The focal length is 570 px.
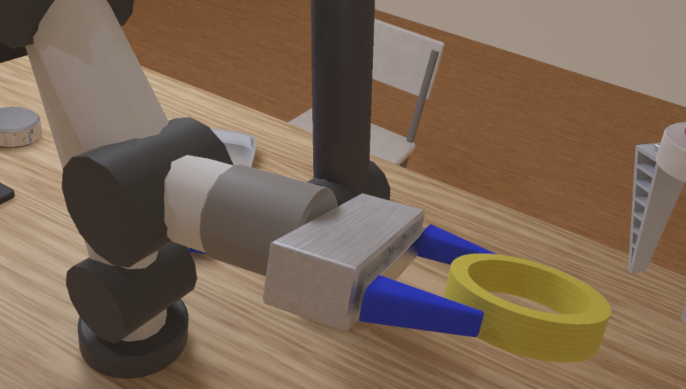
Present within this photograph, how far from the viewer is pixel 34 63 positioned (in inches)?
19.23

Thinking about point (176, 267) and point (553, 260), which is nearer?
point (176, 267)

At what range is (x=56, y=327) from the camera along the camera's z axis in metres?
0.65

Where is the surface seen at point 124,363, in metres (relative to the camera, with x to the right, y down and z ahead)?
(-0.229, 0.177, 0.596)

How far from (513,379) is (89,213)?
54.3 centimetres

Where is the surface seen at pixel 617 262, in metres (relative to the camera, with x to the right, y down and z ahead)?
(0.471, 0.117, 0.971)

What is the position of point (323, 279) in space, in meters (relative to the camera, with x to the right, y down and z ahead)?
(-0.011, 0.048, 0.322)

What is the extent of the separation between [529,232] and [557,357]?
28.20 inches

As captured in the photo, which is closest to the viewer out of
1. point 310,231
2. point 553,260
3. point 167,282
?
point 310,231

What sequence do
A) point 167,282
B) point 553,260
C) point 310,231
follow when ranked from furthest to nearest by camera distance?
1. point 553,260
2. point 167,282
3. point 310,231

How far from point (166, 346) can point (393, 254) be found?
1.164ft

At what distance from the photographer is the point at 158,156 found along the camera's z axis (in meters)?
0.42

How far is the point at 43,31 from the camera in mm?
446

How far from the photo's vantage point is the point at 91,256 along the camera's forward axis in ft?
1.87

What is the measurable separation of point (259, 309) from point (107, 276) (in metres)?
0.23

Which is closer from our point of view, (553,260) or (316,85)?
(316,85)

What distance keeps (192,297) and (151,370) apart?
0.415 feet

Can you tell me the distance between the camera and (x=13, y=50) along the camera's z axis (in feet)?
4.48

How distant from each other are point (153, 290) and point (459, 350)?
394mm

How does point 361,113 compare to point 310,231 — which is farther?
point 361,113

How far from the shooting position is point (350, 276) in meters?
0.32

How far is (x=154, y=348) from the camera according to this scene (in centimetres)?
61.2

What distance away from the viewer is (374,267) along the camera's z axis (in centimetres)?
34.4
